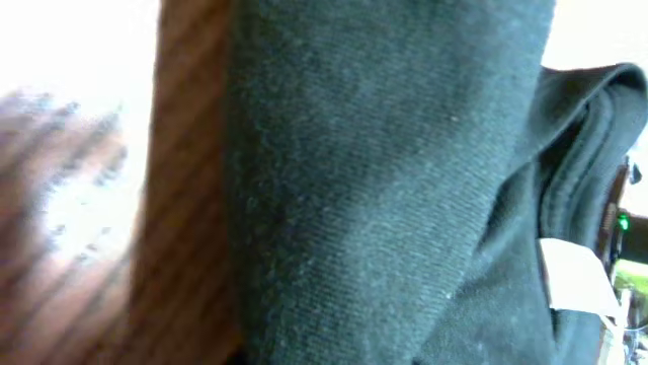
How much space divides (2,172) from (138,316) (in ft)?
0.14

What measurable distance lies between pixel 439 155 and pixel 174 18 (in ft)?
0.23

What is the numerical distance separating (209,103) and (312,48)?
0.101ft

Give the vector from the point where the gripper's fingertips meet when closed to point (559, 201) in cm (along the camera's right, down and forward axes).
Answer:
(17.2, -2.1, 14.3)

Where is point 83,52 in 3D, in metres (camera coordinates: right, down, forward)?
(-0.050, -0.027, 0.066)

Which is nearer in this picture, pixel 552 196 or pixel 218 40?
pixel 218 40

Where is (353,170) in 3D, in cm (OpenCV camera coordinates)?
(0.6, -0.3, 7.2)

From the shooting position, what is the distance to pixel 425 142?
0.07 meters

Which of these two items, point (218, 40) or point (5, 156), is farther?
point (218, 40)

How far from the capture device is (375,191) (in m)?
0.07

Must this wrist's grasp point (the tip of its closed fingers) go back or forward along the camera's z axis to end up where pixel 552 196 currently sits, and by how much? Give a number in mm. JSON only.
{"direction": "forward", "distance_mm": 141}

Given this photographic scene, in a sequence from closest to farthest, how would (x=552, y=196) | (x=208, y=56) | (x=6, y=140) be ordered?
(x=6, y=140) < (x=208, y=56) < (x=552, y=196)

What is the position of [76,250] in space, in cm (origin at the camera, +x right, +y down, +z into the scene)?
(-5.4, 1.4, 7.0)

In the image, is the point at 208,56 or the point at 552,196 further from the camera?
the point at 552,196

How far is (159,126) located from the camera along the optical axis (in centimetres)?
7.8

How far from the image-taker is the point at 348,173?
7.1cm

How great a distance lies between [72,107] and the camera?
6.6 centimetres

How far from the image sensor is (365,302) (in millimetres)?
70

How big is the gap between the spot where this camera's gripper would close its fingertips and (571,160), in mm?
237

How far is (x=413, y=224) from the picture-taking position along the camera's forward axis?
75mm

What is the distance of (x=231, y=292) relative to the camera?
9.6cm

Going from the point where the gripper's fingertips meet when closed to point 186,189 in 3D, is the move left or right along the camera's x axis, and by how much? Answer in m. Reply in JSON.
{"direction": "left", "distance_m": 0.035}

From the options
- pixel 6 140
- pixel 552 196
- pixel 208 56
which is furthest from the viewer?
pixel 552 196

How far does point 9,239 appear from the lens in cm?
6.3

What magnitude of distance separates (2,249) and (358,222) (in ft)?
0.23
